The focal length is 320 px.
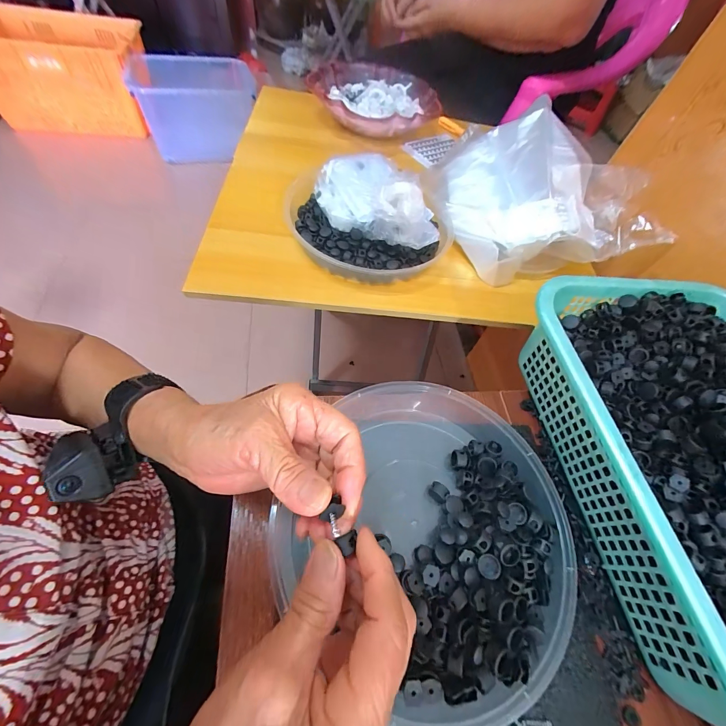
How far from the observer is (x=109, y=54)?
110.6 cm

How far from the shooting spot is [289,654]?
13.5cm

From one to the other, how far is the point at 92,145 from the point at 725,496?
2.043 meters

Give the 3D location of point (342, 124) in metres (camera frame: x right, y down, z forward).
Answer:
(-0.040, -0.464, 0.626)

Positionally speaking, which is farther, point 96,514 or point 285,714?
point 96,514

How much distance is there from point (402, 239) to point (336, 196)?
0.117 metres

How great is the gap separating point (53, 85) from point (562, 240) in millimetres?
1779

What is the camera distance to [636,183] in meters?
0.444

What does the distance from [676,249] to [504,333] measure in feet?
1.577

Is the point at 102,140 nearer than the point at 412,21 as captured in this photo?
No

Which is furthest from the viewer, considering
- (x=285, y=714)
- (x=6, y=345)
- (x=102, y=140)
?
(x=102, y=140)

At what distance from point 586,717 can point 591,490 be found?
160 mm

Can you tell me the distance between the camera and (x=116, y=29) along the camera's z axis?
1.266 meters

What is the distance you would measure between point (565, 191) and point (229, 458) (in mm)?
548

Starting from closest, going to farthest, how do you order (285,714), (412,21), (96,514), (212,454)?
(285,714) < (212,454) < (96,514) < (412,21)

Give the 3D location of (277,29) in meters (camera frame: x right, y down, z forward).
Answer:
(-0.542, -2.123, 2.048)

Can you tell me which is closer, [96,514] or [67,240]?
[96,514]

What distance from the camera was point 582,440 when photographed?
0.294 meters

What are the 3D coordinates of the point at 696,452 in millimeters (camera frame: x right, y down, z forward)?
(298, 80, 287)

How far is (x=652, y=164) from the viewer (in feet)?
1.650

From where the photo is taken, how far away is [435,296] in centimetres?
43.8

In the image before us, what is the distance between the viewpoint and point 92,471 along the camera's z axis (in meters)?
0.202

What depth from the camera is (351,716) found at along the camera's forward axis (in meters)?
0.120
